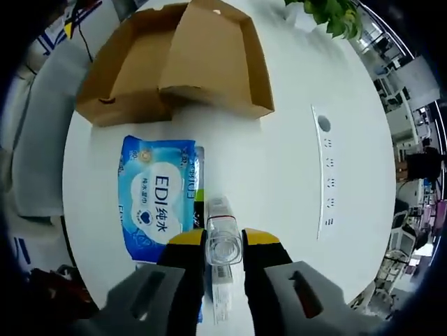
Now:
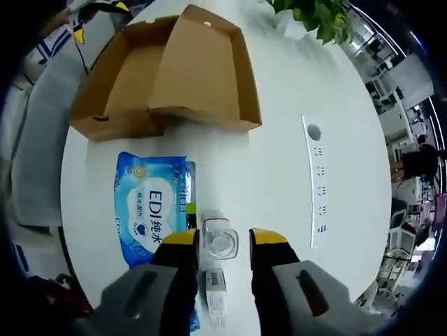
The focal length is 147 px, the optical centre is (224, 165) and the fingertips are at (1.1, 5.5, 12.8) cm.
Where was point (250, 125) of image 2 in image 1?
[262, 110]
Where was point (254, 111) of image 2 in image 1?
[267, 98]
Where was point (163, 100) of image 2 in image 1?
[174, 80]
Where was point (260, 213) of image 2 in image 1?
[268, 203]
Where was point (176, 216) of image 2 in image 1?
[183, 203]
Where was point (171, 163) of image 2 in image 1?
[179, 147]
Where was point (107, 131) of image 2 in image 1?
[113, 114]
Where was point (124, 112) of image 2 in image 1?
[132, 93]
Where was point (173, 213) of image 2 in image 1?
[180, 199]
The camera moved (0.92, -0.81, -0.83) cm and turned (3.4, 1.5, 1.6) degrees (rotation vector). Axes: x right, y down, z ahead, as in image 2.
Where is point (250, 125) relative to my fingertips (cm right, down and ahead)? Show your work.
Same point in image 1: (262, 110)
Lens distortion: small
Corrected for the turn = (262, 110) rotated by (-3.4, -1.5, -1.6) degrees = (256, 119)
Shift in x = 256 − 250 = 6 px, too small to triangulate
Depth by eye ≈ 20.7 cm
Right of the camera ≈ 3.8 cm
Down from the camera ≈ -5.9 cm
From the fingertips = (right, down, depth) − fingertips = (3.8, -5.9, 20.7) − (1.1, 5.5, 12.8) = (2.7, -11.4, 7.9) cm
Between the fingers? no
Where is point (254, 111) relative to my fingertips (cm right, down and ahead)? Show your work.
Same point in image 1: (267, 98)
Lens distortion: small
Corrected for the turn = (267, 98) rotated by (-3.4, -1.5, -1.6) degrees = (260, 108)
Shift in x = 260 − 254 = 6 px, too small to triangulate
Depth by eye ≈ 22.1 cm
Right of the camera ≈ 4.9 cm
Down from the camera ≈ -8.6 cm
From the fingertips = (right, down, depth) − fingertips = (4.9, -8.6, 22.1) − (1.1, 5.5, 12.8) = (3.8, -14.1, 9.3) cm
Between the fingers? no
